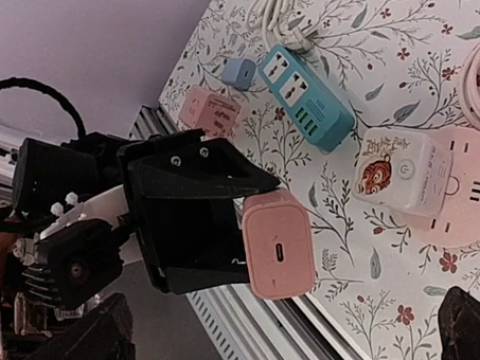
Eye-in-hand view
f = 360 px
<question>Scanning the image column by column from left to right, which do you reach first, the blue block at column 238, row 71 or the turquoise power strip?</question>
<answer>the blue block</answer>
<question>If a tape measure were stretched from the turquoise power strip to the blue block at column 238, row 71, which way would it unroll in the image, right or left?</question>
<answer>left</answer>
